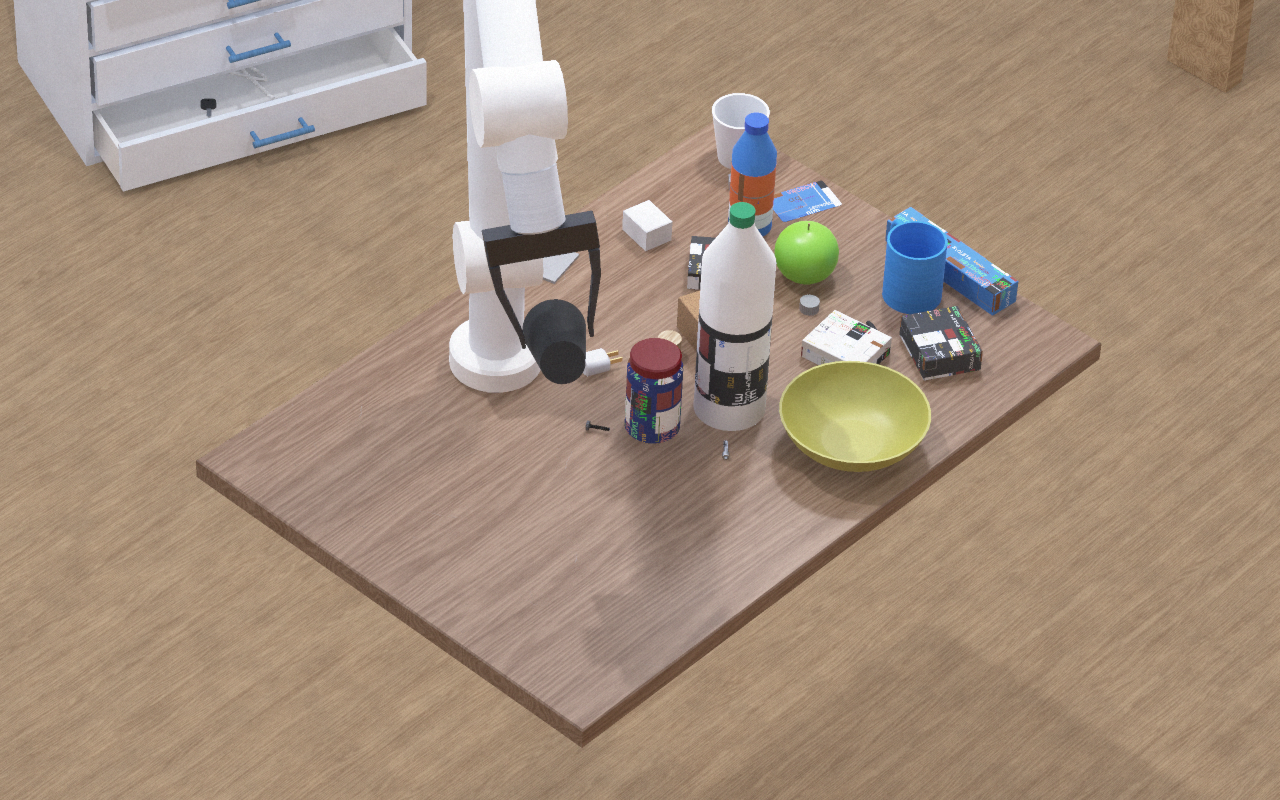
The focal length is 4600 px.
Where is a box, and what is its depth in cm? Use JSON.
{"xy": [940, 343], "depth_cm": 566.2}
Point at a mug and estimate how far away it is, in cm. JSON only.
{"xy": [914, 266], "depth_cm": 569.7}
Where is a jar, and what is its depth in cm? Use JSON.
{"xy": [654, 391], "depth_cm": 549.1}
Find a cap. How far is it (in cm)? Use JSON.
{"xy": [809, 305], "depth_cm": 573.5}
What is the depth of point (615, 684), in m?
5.25
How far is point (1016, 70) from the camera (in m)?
7.66
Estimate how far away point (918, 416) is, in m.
5.56
